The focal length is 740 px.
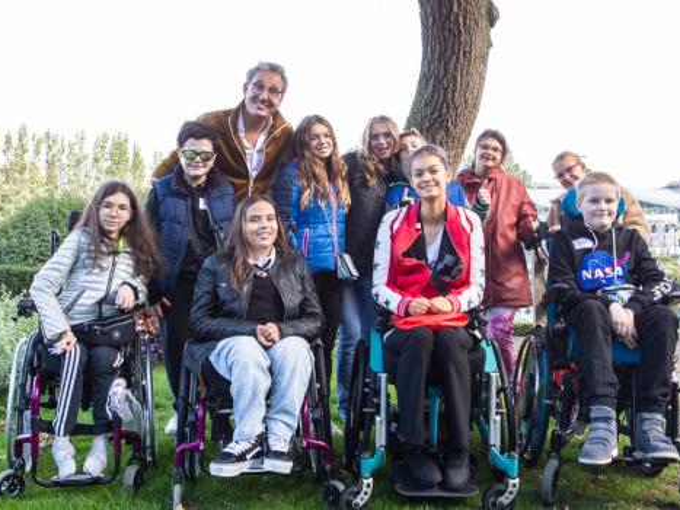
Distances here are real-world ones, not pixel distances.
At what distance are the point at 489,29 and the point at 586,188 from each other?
2.85 metres

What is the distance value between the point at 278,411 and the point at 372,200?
1298mm

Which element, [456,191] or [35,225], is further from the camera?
[35,225]

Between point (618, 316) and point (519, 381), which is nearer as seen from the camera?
point (618, 316)

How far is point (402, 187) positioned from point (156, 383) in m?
2.57

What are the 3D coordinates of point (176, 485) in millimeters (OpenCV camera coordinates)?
(-647, 917, 2883)

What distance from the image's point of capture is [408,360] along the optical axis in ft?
9.60

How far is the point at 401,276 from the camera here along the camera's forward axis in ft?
10.7

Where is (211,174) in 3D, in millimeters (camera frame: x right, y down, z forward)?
(-635, -401, 3614)

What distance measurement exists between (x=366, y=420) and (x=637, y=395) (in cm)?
109

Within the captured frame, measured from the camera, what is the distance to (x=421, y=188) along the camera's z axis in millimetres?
3293

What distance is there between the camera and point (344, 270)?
3.33 meters

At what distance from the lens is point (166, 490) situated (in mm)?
3145

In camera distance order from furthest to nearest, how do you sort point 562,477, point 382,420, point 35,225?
point 35,225 > point 562,477 > point 382,420

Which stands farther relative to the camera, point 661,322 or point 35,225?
point 35,225

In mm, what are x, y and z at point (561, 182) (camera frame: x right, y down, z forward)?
(1330, -435, 4556)

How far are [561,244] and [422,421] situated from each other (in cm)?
110

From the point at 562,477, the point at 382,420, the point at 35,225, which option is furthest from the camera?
the point at 35,225

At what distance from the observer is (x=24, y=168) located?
1278 inches

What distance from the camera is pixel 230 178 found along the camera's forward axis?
3.80 meters

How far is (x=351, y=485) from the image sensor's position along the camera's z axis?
2969 mm

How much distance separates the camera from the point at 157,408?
4.69 metres

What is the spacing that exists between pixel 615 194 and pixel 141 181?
35.3m
